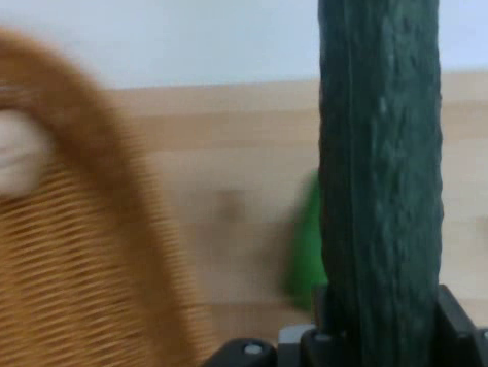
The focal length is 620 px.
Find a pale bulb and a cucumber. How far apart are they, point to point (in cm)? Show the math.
Pale bulb: pixel (0, 154), depth ≈ 34.1 cm
Cucumber: pixel (381, 175), depth ≈ 14.0 cm
Difference across the image ≈ 17.5 cm
Depth difference = 34.1 − 14.0 = 20.1 cm
Total distance = √(difference across the image² + depth difference²) = √(17.5² + 20.1²) = 26.7 cm
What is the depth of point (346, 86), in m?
0.14
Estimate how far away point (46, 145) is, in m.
0.35
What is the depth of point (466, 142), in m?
0.37
